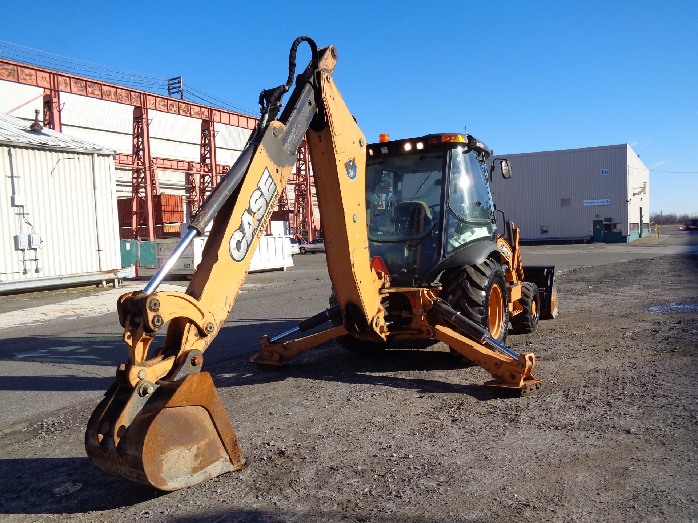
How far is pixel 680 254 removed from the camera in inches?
1064

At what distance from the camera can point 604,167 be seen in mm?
48469

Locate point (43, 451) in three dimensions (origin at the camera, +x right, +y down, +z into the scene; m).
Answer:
(-2.34, 1.45, 4.43)

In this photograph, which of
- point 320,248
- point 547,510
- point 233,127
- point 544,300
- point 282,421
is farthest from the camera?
point 233,127

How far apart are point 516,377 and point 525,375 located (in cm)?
9

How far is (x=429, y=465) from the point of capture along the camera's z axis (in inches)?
152

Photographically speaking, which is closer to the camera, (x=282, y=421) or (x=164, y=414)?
(x=164, y=414)

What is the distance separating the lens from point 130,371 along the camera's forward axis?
3303mm

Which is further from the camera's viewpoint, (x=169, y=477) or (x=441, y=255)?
(x=441, y=255)

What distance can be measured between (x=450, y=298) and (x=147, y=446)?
387cm

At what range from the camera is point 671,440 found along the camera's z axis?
4152mm

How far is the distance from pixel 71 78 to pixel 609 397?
103ft

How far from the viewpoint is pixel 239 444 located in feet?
14.1

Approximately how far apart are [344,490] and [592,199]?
165 feet

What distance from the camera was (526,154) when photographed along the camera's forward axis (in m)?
50.5

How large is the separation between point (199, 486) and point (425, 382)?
2911 mm

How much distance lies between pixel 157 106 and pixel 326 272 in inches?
779

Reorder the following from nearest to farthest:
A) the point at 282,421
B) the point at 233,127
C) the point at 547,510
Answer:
the point at 547,510 → the point at 282,421 → the point at 233,127

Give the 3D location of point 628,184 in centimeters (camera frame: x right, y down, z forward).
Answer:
(2317, -640, 4797)

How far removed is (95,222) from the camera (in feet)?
59.4

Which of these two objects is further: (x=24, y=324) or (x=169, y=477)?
(x=24, y=324)

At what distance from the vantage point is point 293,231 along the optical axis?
48781 mm

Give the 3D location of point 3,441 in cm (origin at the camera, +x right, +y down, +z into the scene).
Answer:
(-281, 147, 471)
